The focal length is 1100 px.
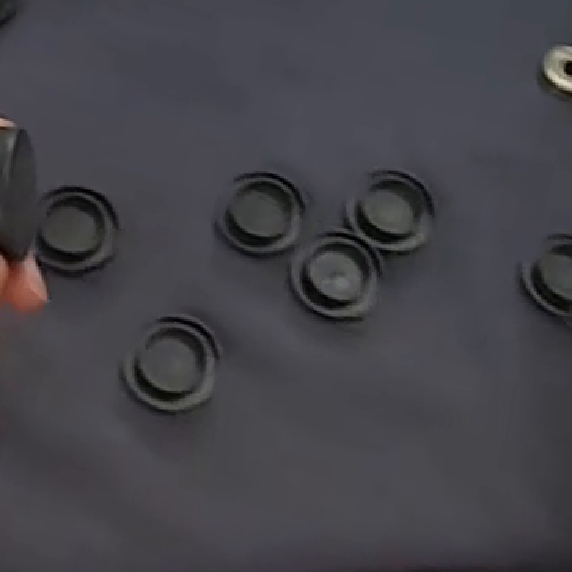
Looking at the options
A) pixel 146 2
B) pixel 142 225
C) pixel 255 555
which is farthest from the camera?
pixel 146 2

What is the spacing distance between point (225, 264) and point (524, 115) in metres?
0.137

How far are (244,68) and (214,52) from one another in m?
0.014

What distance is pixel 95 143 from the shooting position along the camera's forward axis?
413mm

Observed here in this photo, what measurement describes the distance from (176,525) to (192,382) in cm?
4.7

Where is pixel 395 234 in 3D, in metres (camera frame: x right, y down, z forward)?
(0.040, -0.019, 0.407)

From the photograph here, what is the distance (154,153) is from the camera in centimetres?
41.5

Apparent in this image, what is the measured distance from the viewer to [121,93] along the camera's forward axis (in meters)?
0.425

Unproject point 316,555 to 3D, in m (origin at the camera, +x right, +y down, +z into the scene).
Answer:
(0.009, 0.086, 0.365)

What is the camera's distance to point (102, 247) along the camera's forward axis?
1.291 feet

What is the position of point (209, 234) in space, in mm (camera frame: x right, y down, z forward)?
(-28, -19, 403)

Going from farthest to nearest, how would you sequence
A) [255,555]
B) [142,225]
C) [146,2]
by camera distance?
[146,2] > [142,225] > [255,555]

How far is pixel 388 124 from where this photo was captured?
1.411 ft

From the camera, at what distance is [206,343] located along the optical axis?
384 millimetres

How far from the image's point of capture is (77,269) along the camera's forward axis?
0.390m

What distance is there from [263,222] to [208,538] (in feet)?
0.375

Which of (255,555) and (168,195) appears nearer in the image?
(255,555)

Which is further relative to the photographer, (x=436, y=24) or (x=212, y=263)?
(x=436, y=24)

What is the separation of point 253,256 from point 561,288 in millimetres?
113

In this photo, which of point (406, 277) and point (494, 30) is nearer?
point (406, 277)

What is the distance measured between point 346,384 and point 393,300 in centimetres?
3.6

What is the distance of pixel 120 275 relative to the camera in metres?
0.391

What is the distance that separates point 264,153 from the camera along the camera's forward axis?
42.1 cm
